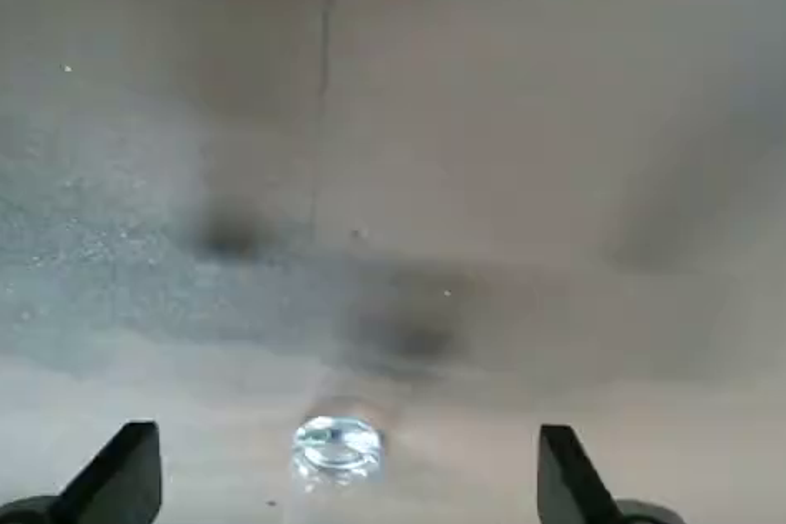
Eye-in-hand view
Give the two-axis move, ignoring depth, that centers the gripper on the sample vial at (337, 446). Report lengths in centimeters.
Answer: left by 1, down by 2
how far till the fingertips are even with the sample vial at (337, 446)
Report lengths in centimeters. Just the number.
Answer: 4
